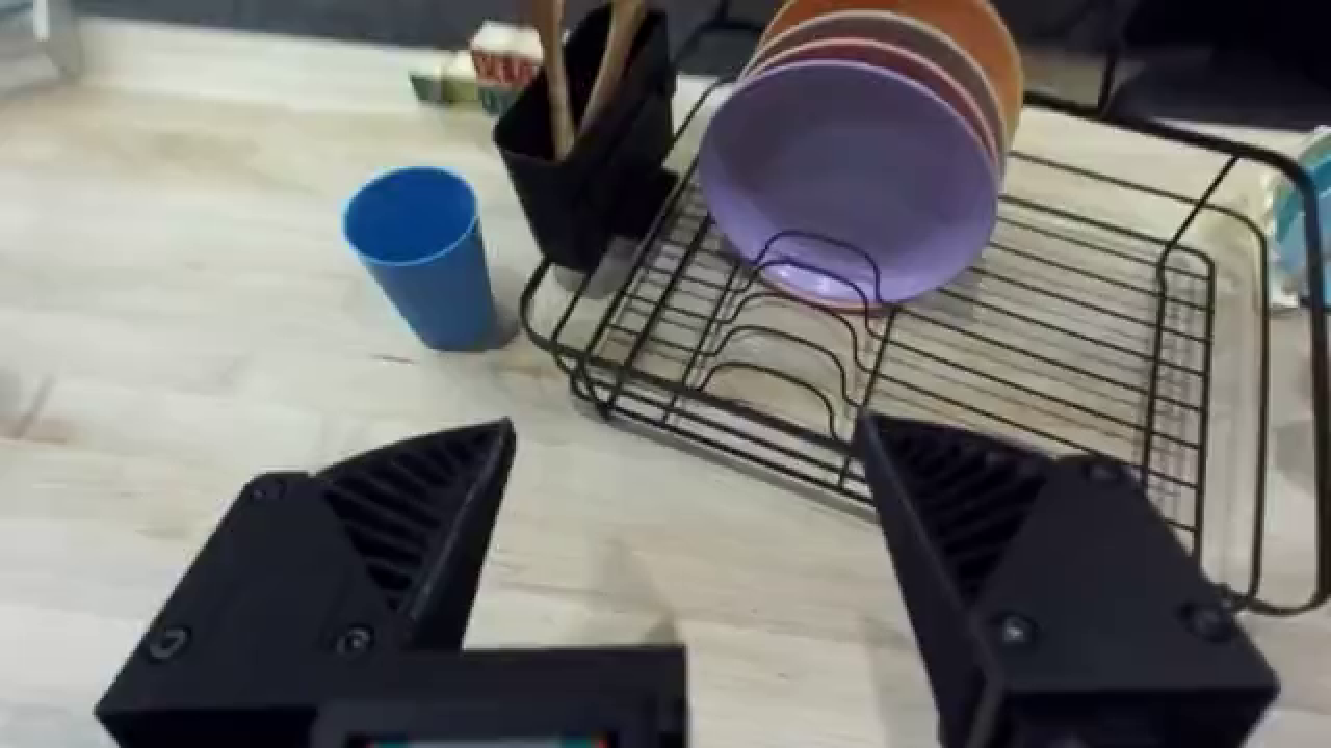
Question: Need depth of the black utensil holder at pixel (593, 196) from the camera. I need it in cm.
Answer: The depth of the black utensil holder at pixel (593, 196) is 45.8 centimeters.

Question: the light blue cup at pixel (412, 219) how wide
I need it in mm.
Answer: Edge to edge, the light blue cup at pixel (412, 219) spans 63 millimeters.

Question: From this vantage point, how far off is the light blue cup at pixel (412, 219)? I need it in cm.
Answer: Along the camera's viewing axis, the light blue cup at pixel (412, 219) is 47.8 centimeters out.

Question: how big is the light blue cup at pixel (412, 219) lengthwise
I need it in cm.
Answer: A ruler laid along the light blue cup at pixel (412, 219) would read about 11.0 centimeters.

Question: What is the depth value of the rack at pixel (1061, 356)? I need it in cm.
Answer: The estimated depth of the rack at pixel (1061, 356) from the camera is 49.9 centimeters.

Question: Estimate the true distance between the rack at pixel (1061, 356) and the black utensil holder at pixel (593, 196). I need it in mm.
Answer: The rack at pixel (1061, 356) and the black utensil holder at pixel (593, 196) are 320 millimeters apart.

